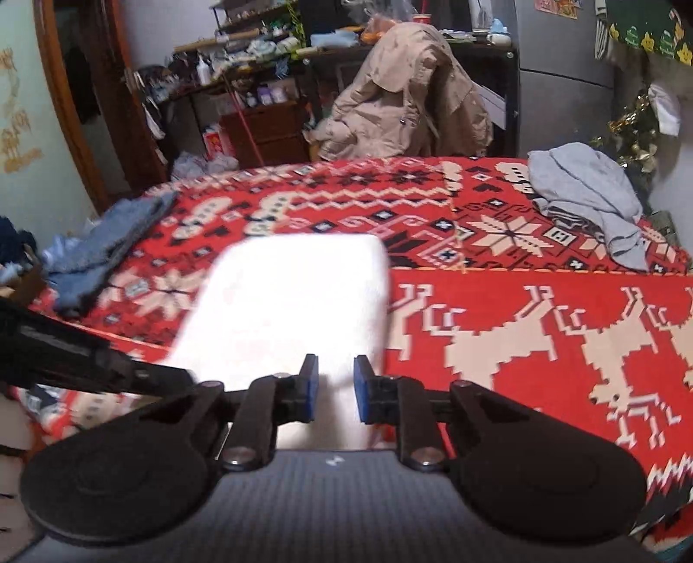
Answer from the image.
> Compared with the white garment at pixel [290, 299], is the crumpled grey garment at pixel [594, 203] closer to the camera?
No
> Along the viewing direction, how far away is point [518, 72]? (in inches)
38.9 in
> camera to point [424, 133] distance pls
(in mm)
877 mm
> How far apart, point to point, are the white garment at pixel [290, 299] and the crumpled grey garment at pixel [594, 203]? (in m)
0.373 m
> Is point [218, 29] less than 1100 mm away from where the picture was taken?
No
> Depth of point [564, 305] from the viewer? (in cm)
22.5 cm
